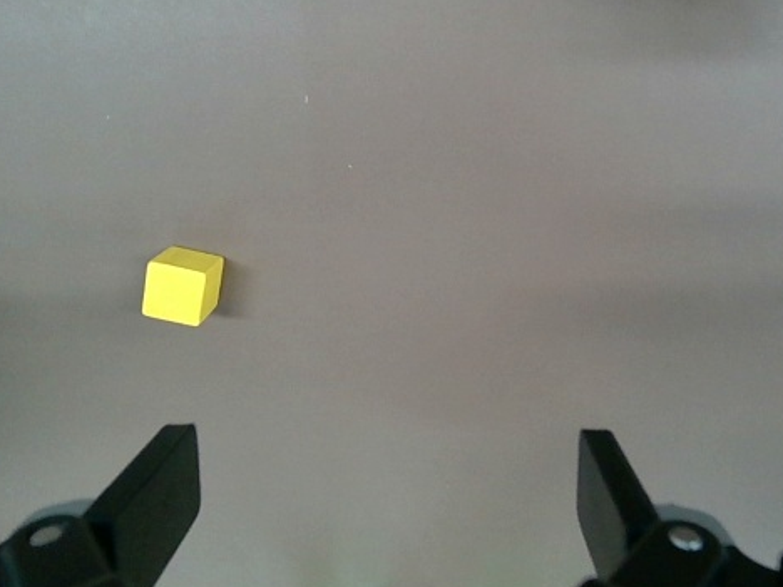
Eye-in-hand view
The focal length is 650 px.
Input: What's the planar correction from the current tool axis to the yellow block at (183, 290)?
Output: It's 20 centimetres left and 5 centimetres down in the gripper's frame.
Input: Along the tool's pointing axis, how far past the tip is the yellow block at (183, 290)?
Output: Estimated 37 centimetres.
